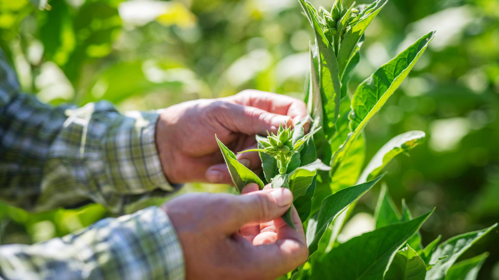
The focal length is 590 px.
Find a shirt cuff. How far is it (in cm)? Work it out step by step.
Position in the image: (135, 155)
Opposite edges: (129, 112), (140, 194)
Size in pixels = √((140 − 129)² + (194 − 112)²) = 83 px
Real size ≈ 9.8 cm
Depth = focal length × real size / size in pixels = 590 × 9.8 / 83 = 69.7 cm
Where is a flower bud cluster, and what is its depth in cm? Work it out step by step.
Position in the image: (282, 146)
Opposite edges: (242, 151), (320, 128)
Size in pixels = √((320 − 242)² + (151 − 128)²) = 81 px
Real size ≈ 6.4 cm
Depth = focal length × real size / size in pixels = 590 × 6.4 / 81 = 46.6 cm
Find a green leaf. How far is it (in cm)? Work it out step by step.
Position in the image: (379, 91)
Opposite edges: (331, 166), (433, 31)
Size in pixels = √((433 − 331)² + (166 − 31)²) = 169 px
Real size ≈ 14.1 cm
Depth = focal length × real size / size in pixels = 590 × 14.1 / 169 = 49.2 cm
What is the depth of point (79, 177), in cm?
72.2
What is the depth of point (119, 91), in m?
0.950
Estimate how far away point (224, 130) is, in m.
0.630
